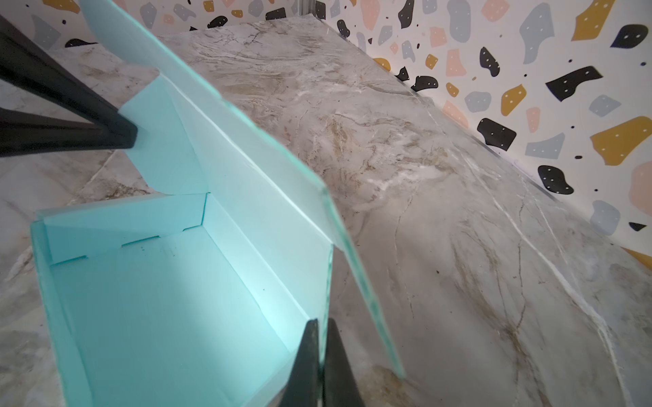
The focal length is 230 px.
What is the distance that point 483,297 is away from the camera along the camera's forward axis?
0.724 feet

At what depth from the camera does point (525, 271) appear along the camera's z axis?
24.2cm

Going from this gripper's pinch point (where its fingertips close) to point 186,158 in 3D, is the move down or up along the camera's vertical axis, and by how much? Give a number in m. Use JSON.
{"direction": "up", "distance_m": 0.079}

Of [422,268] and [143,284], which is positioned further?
[422,268]

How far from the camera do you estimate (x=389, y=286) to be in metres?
0.216

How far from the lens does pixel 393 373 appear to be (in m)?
0.179

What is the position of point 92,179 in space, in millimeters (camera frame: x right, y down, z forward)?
(-242, -21, 243)

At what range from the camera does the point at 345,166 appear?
0.294 meters

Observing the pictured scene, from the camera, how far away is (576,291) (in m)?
0.236

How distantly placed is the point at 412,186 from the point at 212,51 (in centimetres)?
40.8

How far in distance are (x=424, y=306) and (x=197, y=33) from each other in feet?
1.851

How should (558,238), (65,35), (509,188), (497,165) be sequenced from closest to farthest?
1. (558,238)
2. (509,188)
3. (497,165)
4. (65,35)

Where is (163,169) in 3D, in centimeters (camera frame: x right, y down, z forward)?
(-11.3, -2.1, 16.5)

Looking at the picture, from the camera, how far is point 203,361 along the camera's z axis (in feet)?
0.510

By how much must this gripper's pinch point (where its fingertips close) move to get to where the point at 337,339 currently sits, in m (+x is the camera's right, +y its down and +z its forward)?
(0.007, -0.005, -0.014)

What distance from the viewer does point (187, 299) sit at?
0.179 m

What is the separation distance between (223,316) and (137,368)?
0.055 metres

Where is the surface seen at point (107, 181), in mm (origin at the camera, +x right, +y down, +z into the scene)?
(-226, -19, 243)

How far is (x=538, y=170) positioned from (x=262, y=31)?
1.794ft

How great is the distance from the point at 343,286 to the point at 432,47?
16.23 inches

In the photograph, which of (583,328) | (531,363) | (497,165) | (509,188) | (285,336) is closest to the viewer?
(285,336)

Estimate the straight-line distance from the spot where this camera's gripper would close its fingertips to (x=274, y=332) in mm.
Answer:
103

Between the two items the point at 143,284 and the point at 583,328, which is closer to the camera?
the point at 143,284

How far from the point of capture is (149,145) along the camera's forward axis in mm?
151

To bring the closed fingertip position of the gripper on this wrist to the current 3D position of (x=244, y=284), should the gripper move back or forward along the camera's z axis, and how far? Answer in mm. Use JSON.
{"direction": "forward", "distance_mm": 100}

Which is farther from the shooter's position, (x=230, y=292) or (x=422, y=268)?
(x=422, y=268)
